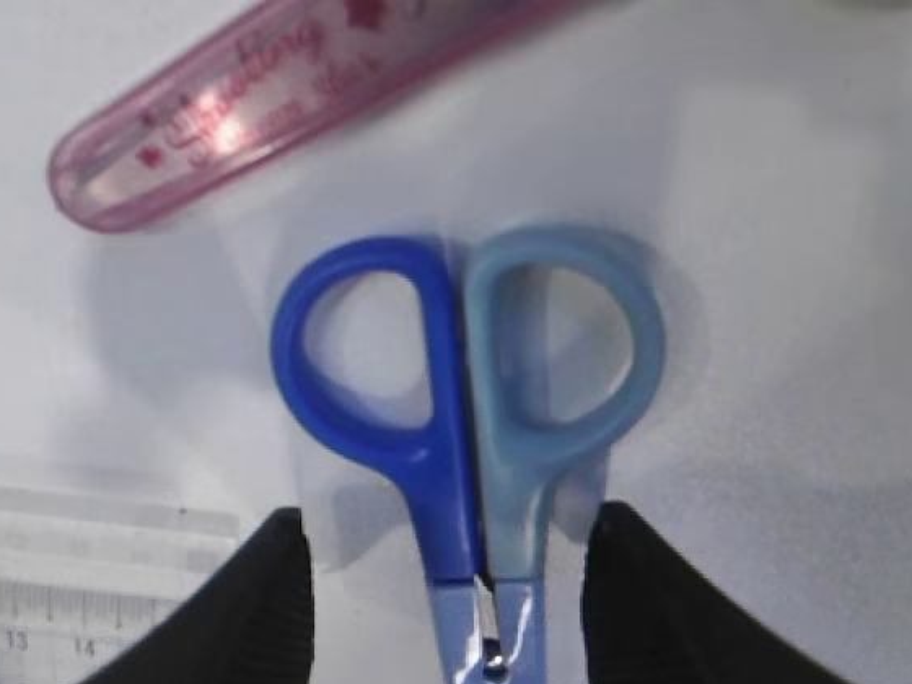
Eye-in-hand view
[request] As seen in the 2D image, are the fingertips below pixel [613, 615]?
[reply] No.
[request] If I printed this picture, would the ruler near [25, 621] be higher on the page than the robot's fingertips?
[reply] No.
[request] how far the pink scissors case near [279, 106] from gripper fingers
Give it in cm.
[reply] roughly 6.4 cm
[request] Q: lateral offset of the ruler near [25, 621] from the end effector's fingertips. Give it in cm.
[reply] Just about 6.2 cm to the left.
